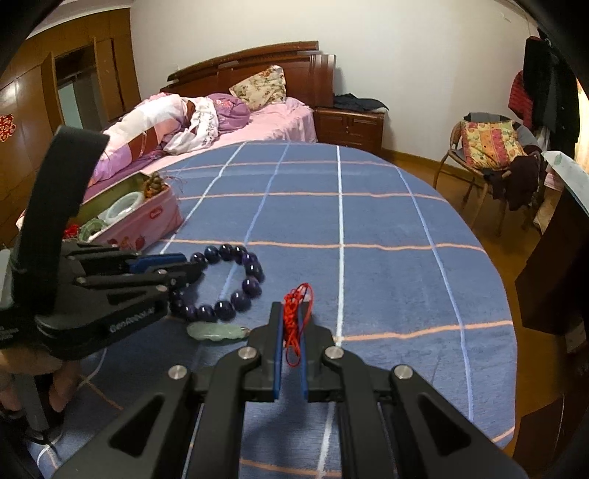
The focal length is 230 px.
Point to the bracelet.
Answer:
[236,287]

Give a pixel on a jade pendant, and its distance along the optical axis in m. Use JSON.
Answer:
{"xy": [215, 332], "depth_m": 0.144}

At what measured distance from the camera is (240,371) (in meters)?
0.068

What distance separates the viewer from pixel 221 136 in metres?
1.063

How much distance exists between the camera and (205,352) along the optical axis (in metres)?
0.137

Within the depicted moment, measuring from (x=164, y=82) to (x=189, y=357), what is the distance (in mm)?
3171

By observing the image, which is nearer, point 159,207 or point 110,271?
point 110,271

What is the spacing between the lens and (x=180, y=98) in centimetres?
91.2

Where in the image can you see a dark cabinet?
(552, 258)

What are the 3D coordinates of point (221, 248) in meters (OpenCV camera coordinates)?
(-0.060, -0.004, 0.200)

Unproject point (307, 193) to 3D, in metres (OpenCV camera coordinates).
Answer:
(0.025, -0.071, 0.266)

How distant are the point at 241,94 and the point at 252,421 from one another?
1.935m

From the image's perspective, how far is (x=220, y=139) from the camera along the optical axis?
40.32 inches

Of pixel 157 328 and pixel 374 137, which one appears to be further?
pixel 374 137

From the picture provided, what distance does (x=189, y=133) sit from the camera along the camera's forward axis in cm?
90.3

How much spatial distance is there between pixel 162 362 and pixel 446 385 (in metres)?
0.189

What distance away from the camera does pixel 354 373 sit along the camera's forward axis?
0.065 meters

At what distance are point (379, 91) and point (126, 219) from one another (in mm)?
2020

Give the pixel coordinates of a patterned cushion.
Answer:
(490, 144)

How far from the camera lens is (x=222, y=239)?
0.222 metres
